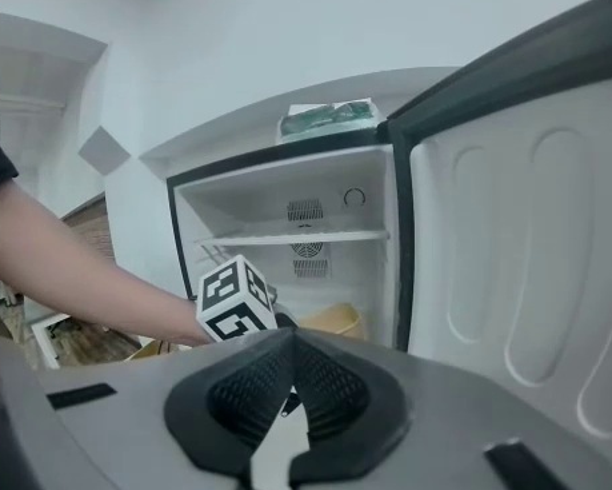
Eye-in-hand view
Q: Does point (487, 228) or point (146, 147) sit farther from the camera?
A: point (146, 147)
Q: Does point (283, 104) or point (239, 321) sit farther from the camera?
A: point (283, 104)
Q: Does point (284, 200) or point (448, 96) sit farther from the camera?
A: point (284, 200)
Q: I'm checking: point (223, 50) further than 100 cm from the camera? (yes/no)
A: no
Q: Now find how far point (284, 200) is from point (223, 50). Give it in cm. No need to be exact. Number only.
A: 60
